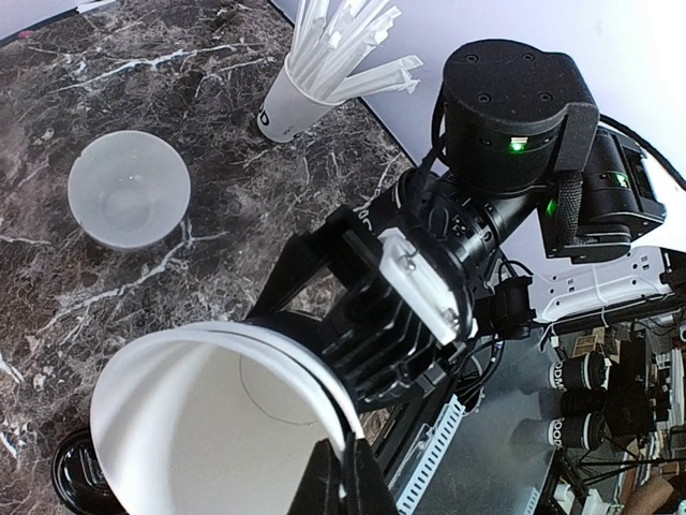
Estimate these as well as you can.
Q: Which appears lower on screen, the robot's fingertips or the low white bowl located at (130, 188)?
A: the robot's fingertips
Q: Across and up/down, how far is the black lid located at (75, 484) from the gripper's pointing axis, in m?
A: 0.23 metres left, 0.18 metres down
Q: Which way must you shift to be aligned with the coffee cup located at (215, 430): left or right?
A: left
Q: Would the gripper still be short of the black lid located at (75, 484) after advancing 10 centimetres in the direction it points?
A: nope
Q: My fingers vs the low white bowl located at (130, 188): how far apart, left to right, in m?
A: 0.21 metres left
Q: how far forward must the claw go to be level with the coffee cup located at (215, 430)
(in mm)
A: 23 millimetres
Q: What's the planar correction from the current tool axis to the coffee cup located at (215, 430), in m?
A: 0.05 metres left, 0.02 metres down
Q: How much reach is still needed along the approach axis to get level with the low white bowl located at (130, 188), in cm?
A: 27 centimetres
